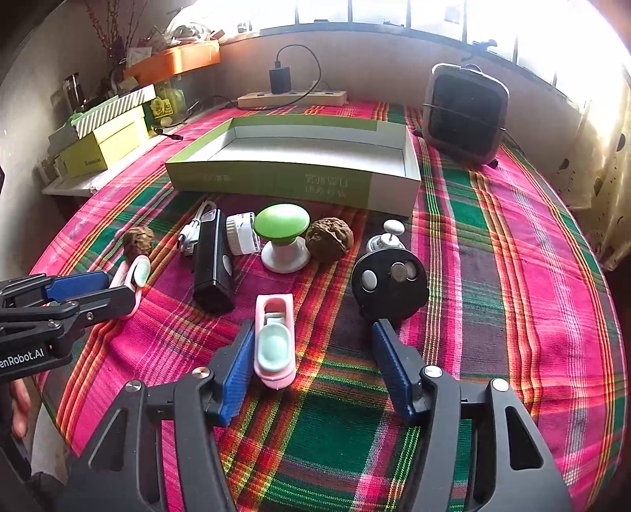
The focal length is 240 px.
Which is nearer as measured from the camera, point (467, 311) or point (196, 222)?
point (467, 311)

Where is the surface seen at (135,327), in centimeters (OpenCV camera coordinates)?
(-12.0, 4.3, 12.7)

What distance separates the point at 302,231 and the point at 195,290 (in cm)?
6.8

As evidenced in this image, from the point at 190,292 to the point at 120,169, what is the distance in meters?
0.40

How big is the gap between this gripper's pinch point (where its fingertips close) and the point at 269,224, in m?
0.07

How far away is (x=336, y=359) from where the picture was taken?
11.8cm

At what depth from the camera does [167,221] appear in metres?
0.20

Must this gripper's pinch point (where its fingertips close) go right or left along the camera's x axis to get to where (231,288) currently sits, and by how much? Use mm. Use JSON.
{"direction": "left", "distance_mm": 49}

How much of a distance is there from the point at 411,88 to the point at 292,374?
2.108ft

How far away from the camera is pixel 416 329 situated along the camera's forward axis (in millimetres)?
125

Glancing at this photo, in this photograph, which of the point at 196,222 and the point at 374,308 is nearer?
the point at 374,308

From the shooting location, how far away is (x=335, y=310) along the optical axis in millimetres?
136

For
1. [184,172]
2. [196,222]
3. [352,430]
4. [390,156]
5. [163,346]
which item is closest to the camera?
[352,430]

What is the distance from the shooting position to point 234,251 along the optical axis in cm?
15.3

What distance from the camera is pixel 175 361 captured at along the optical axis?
114 millimetres

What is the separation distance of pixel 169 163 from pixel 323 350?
229mm

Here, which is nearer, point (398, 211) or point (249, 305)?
point (249, 305)

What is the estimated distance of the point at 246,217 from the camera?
151 mm

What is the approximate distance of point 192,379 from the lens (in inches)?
2.71

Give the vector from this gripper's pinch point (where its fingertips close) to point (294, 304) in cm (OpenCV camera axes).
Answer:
(-1.2, -1.3, 1.0)

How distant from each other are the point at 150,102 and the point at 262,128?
50.1 centimetres

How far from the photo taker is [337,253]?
0.15 m

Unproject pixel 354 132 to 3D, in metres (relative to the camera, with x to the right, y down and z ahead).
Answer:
(0.052, -0.167, 0.272)

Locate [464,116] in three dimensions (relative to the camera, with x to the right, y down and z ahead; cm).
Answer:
(19.7, -19.3, 22.7)

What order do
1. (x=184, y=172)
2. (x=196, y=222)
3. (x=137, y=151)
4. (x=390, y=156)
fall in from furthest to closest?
(x=137, y=151)
(x=390, y=156)
(x=184, y=172)
(x=196, y=222)

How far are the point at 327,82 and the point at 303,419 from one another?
674mm

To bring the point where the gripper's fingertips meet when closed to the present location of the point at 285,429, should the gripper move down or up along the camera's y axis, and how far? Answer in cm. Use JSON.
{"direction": "down", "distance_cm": 4.1}
